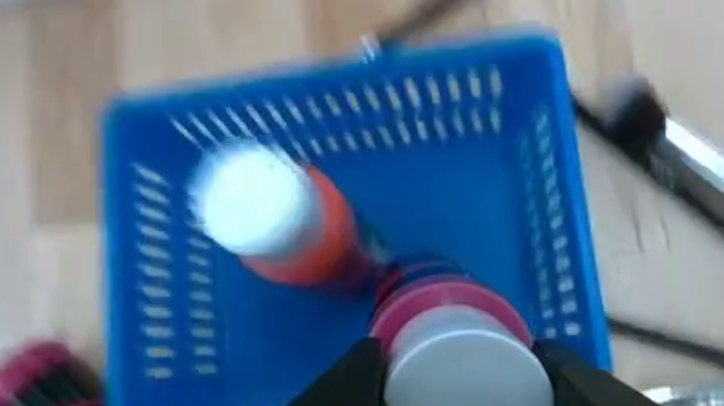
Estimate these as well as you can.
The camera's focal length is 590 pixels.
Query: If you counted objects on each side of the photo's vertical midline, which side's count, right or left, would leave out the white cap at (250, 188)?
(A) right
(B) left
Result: (A)
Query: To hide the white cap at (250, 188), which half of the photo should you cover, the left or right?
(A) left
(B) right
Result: (A)
